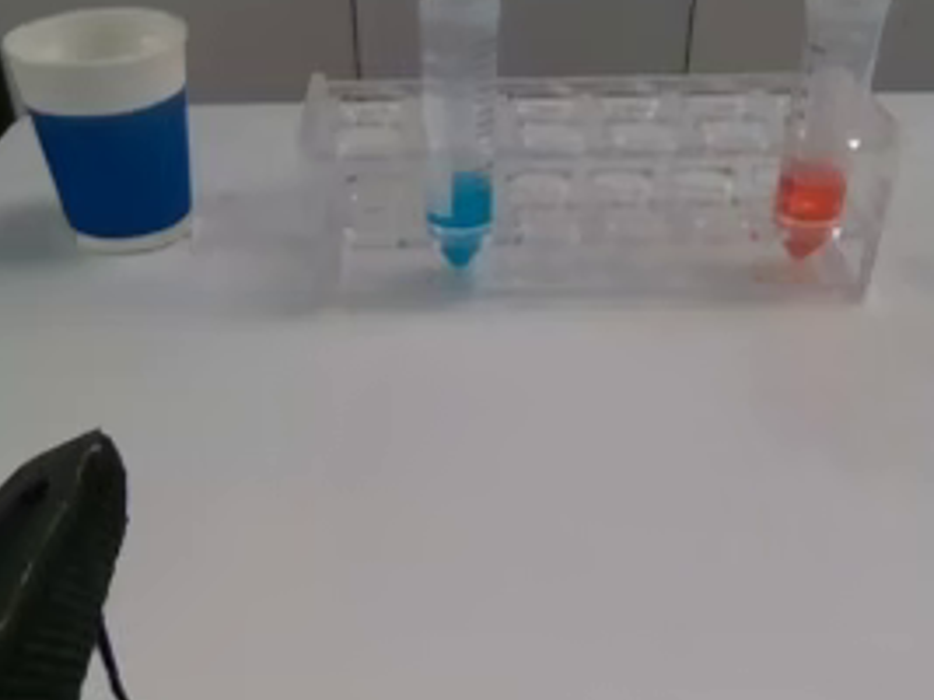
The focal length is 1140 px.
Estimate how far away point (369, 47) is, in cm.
133.7
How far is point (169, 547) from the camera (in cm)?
37.0
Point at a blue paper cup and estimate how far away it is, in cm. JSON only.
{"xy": [99, 61], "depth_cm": 46.1}
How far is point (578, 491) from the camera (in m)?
0.388
